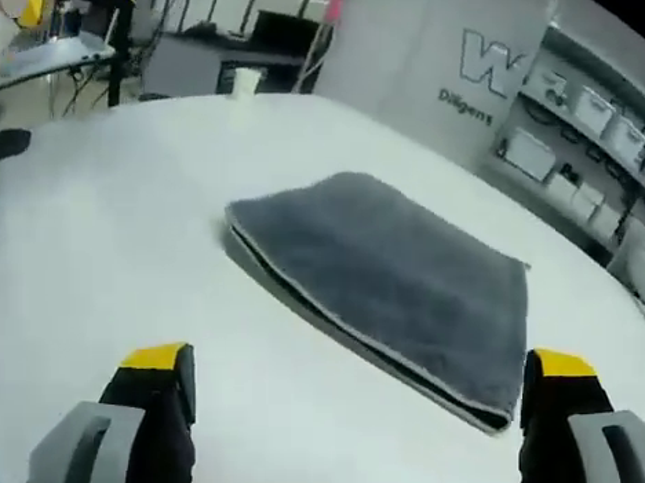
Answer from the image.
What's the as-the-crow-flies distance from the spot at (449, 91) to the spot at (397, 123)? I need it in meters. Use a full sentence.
The real-world distance between the spot at (449, 91) and the spot at (397, 123) is approximately 0.575 meters.
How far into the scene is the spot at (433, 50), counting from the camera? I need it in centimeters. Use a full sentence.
The depth of the spot at (433, 50) is 198.3 centimeters.
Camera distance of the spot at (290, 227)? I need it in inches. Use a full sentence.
The distance between the lens and the spot at (290, 227) is 12.8 inches.
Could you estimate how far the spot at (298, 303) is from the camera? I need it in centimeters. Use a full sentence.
The distance from the camera to the spot at (298, 303) is 26.4 centimeters.
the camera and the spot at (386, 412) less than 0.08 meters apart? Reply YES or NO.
NO
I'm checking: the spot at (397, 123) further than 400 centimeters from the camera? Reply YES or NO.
NO
